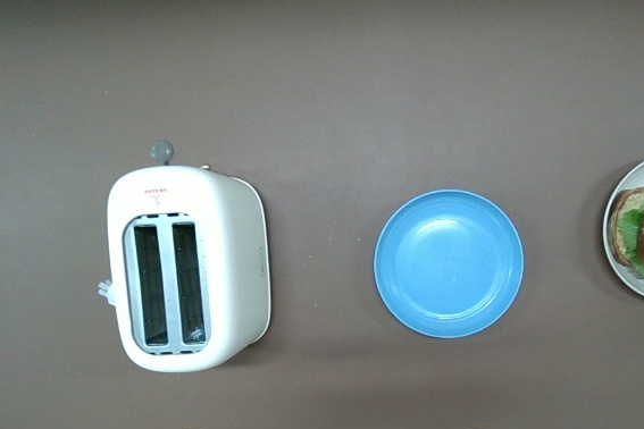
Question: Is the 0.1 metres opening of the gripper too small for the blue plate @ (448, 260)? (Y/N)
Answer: Y

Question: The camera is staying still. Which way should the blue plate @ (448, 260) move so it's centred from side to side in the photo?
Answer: left

